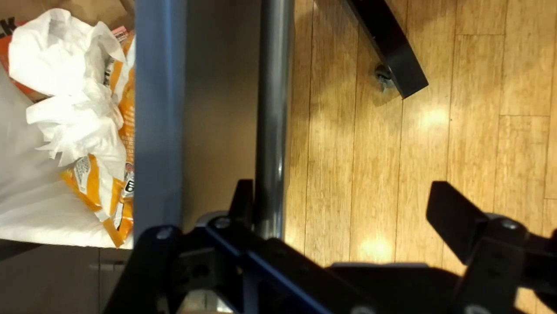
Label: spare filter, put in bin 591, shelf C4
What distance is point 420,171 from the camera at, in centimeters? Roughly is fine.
about 99 cm
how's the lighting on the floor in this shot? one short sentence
The floor is lit warmly, with a few bright reflections.
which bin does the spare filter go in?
bin 591
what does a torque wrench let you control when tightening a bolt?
the tightening torque
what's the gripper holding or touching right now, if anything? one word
handle
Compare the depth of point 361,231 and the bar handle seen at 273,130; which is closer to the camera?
the bar handle seen at 273,130
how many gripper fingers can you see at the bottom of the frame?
two
